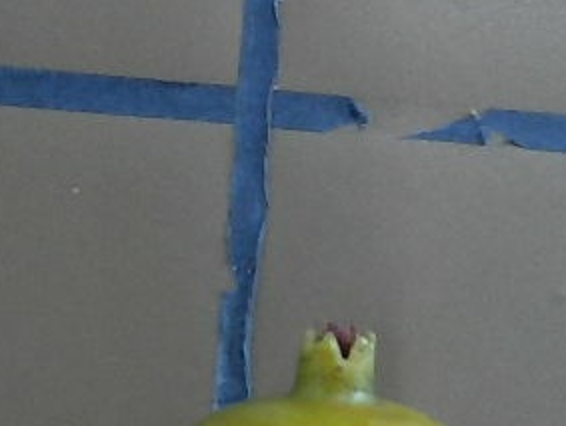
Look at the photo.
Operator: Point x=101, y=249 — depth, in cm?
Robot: 22.9
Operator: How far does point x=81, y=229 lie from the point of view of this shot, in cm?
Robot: 22.9
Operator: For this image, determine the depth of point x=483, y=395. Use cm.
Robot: 23.1
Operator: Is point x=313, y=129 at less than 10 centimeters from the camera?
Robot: No
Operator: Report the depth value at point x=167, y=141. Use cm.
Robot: 23.4
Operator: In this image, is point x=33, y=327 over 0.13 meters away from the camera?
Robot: Yes
